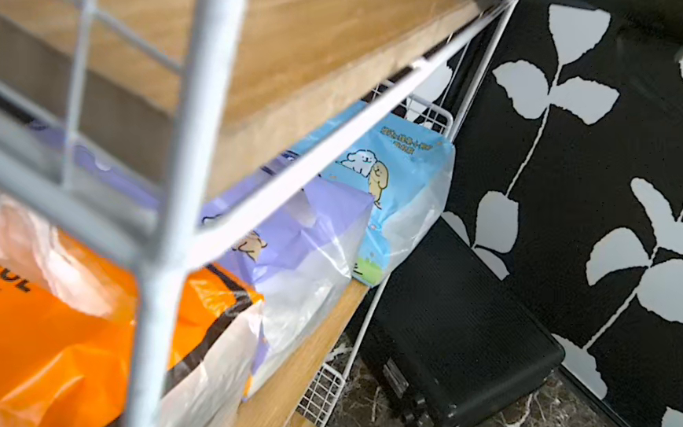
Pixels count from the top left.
estimated 3D distance, the spot at (655, 200) to the spot at (606, 239) ... 0.080 m
farther from camera (the spot at (640, 174) vs the spot at (489, 357)) ... The spot at (640, 174)
the spot at (343, 25) range from camera ... 0.094 m
the spot at (606, 239) camera distance ... 0.702 m
distance from the spot at (640, 174) to the spot at (589, 222) ... 0.092 m
sensor-to-spot at (589, 222) distance ... 0.714 m
the spot at (622, 191) depth estimate ... 0.675 m
